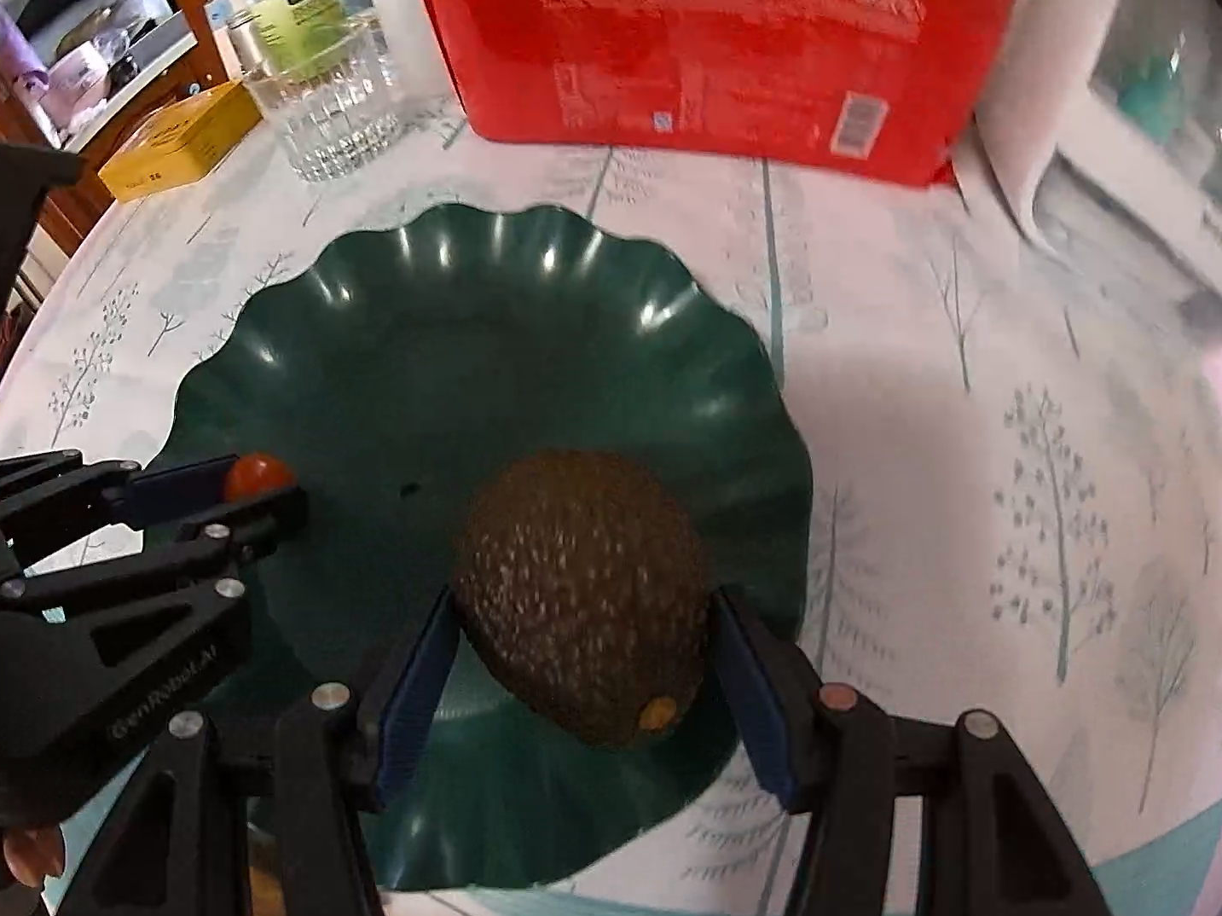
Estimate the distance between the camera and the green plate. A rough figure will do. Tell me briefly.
The green plate sits about 0.19 metres away.
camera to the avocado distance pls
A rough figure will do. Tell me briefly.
Estimated at 0.10 metres.
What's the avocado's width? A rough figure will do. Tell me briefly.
Close to 0.05 metres.
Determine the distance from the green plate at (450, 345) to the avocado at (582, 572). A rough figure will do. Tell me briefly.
That's roughly 0.12 metres.
